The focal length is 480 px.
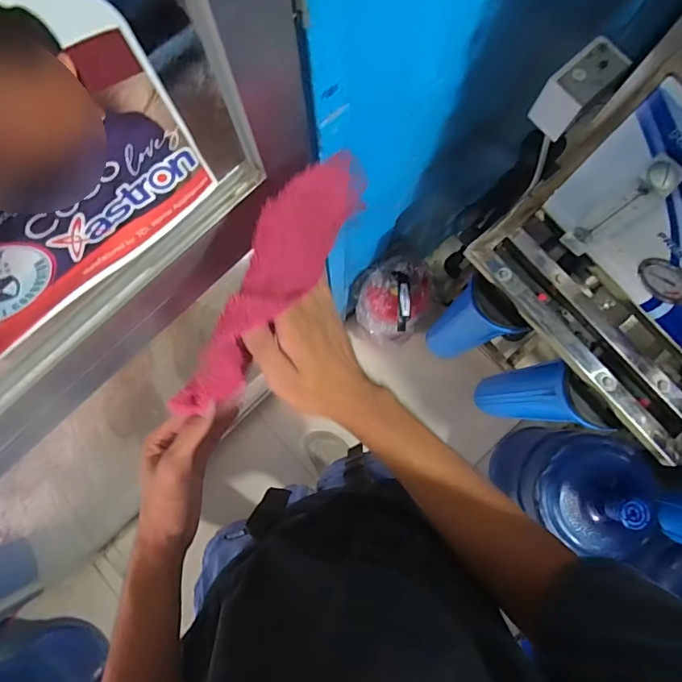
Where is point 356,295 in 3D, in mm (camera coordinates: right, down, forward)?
(35, -103, 1073)

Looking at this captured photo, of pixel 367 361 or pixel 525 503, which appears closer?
pixel 525 503

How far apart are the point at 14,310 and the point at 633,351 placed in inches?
28.53

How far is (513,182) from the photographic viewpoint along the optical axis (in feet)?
2.342

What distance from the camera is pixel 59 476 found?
1320 mm

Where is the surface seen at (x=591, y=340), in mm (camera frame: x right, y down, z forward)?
(359, -1, 682)

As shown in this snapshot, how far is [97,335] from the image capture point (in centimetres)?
37.5

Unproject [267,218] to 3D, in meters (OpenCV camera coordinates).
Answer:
(-0.051, -0.085, 0.332)

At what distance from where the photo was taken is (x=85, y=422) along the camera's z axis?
1341 millimetres

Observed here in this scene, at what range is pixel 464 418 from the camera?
132.0 centimetres

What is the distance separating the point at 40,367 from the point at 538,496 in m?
0.946

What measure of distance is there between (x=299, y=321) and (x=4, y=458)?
28.6 cm

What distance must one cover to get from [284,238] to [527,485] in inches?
35.91

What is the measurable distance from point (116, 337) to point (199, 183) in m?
0.157

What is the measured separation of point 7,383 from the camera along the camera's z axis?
35.0cm

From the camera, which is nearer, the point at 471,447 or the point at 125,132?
the point at 125,132

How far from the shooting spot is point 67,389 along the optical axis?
0.403 metres

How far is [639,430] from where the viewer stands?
62.9cm

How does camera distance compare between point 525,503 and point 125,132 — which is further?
point 525,503

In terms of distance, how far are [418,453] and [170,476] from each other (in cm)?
19.8

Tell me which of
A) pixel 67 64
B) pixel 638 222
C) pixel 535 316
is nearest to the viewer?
pixel 67 64

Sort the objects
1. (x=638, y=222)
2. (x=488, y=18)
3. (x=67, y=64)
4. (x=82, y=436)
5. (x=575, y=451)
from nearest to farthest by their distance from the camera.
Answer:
(x=67, y=64)
(x=488, y=18)
(x=638, y=222)
(x=575, y=451)
(x=82, y=436)

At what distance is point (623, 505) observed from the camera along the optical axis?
0.870 meters
